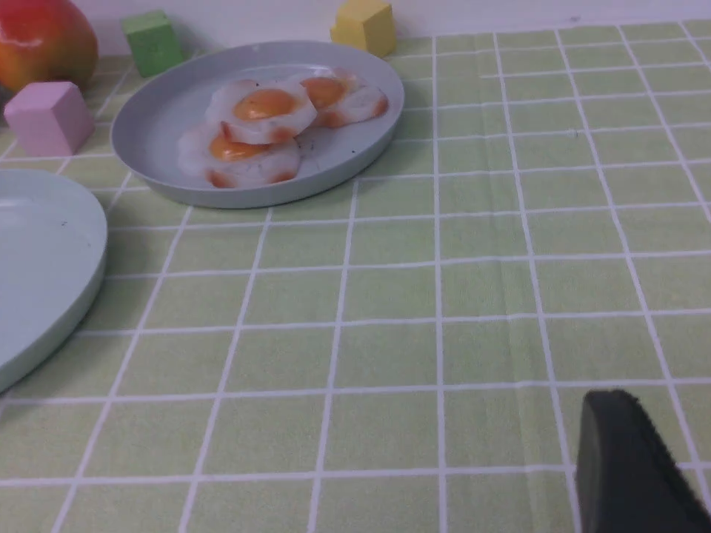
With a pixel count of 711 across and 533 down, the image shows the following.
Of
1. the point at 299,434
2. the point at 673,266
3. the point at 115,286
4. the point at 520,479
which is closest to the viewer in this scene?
the point at 520,479

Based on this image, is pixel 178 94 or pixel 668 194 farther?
pixel 178 94

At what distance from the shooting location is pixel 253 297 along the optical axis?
0.343 meters

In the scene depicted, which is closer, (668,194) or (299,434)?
(299,434)

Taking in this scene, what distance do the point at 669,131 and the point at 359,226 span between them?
0.678ft

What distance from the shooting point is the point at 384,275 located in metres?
0.343

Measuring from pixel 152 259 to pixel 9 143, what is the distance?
18.7 cm

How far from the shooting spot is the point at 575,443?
0.843ft

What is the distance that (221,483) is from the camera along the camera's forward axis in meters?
0.267

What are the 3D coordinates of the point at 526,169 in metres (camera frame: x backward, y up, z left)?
(-0.396, 0.058, -0.102)

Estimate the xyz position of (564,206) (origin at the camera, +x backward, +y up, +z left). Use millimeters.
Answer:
(-366, 34, -116)

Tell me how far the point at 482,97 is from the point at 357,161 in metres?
0.123

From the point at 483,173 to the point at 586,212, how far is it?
0.068 metres

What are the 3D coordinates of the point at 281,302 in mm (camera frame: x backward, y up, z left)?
(-338, -18, 37)

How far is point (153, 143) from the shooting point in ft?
1.505

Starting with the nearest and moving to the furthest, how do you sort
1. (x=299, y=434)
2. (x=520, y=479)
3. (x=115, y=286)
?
(x=520, y=479) < (x=299, y=434) < (x=115, y=286)

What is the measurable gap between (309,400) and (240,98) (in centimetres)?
24.2

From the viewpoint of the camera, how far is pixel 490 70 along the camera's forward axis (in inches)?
19.36

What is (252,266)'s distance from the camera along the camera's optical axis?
36.0 cm

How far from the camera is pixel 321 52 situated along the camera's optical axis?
507 mm

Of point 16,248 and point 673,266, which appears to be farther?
point 16,248

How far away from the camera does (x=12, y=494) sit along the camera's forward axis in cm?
27.6
